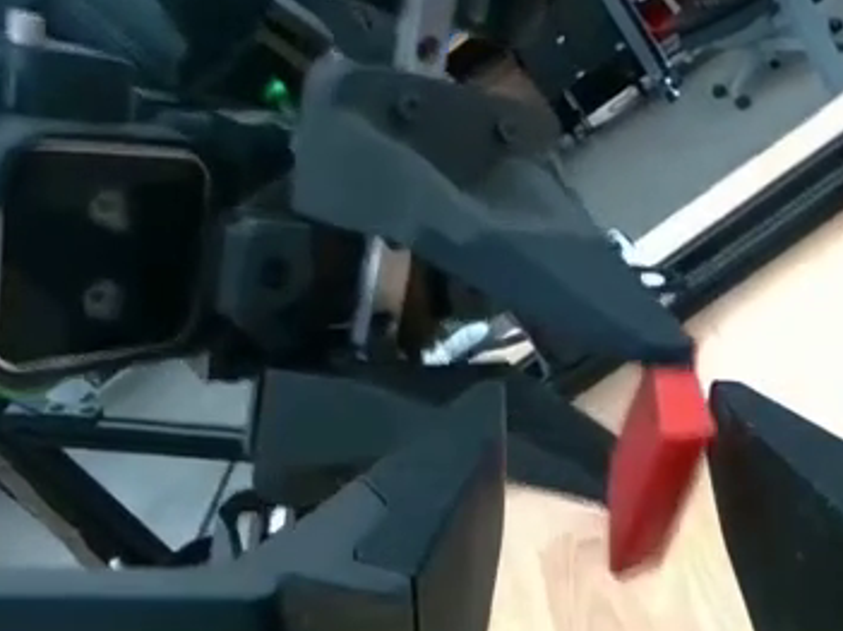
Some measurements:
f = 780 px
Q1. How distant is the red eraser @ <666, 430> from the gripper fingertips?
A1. 1.6 centimeters

